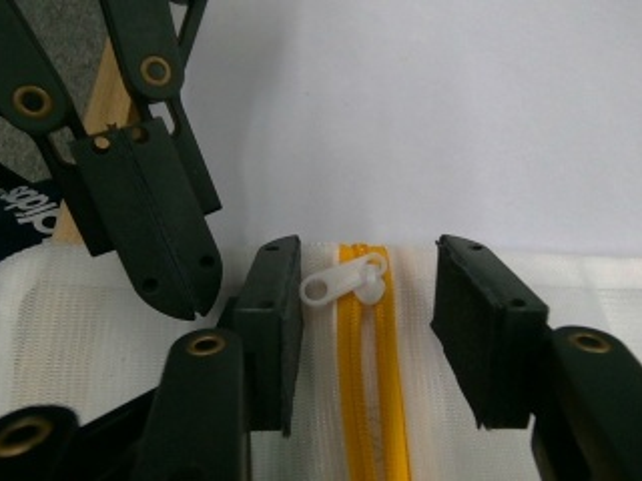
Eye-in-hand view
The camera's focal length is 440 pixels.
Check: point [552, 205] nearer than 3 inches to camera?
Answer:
nope
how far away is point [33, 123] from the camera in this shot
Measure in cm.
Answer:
about 7 centimeters
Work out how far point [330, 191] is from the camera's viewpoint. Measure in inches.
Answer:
about 5 inches
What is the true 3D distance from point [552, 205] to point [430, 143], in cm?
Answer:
about 5 centimeters
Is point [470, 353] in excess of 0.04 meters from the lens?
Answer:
yep
